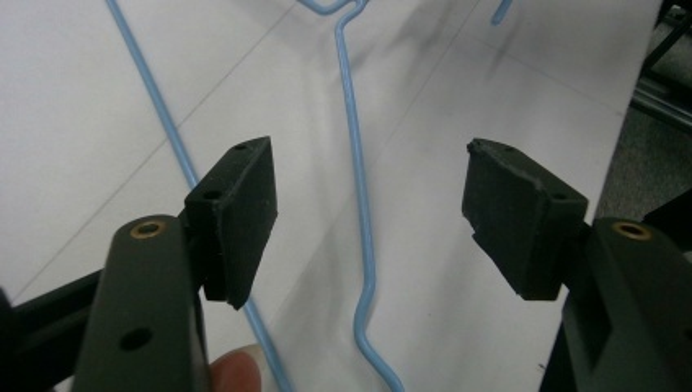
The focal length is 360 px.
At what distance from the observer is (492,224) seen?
0.098 metres

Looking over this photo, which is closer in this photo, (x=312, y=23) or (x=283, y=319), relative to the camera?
(x=283, y=319)

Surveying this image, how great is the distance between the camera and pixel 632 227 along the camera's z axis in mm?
73

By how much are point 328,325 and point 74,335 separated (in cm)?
9.9

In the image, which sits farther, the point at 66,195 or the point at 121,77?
the point at 121,77

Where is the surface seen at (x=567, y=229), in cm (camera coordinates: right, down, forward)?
(4.9, 0.7, 7.8)

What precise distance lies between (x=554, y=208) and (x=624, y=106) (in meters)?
0.185

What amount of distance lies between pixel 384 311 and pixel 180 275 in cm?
10.7

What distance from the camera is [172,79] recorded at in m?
0.184

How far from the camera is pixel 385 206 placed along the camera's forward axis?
170 mm

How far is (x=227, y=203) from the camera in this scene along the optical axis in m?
0.078

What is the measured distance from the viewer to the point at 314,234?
0.531ft

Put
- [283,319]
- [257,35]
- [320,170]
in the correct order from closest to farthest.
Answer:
[283,319]
[320,170]
[257,35]

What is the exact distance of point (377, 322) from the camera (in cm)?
15.1

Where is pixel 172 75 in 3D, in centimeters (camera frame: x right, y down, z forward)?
(-9.1, -6.3, 18.5)

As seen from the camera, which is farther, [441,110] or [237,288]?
[441,110]

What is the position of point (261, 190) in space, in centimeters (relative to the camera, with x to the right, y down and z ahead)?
(-2.4, -0.2, 10.0)

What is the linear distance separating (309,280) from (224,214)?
8.5 cm

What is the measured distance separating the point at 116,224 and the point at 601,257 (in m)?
0.173

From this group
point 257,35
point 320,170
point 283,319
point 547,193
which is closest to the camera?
point 547,193

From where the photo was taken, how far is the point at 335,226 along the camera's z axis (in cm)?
16.4

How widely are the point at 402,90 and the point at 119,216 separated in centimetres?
15.3

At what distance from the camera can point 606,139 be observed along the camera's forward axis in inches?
7.74
